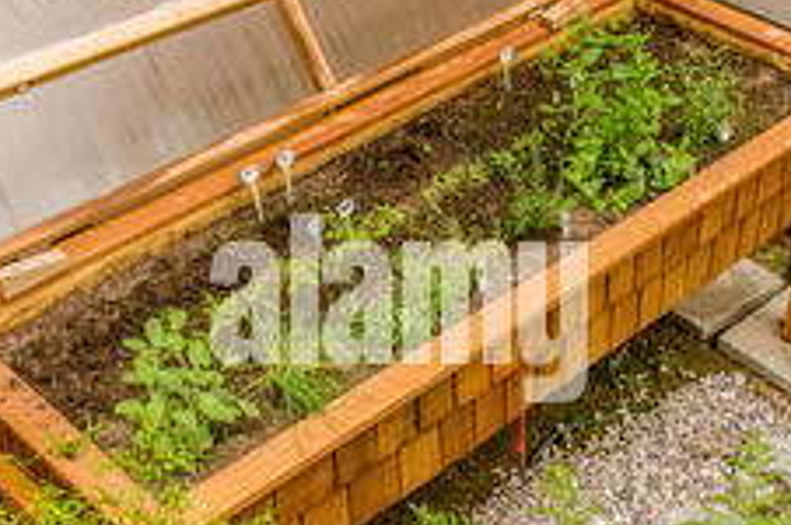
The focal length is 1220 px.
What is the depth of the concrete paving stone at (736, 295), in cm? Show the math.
Endpoints: (689, 327), (770, 269)
Real span ≈ 35.0 cm
Span in the image = √((770 − 689)² + (327 − 269)²) = 100 px
Depth = focal length × real span ÷ span in the image = 1220 × 35.0 ÷ 100 = 427.0 cm
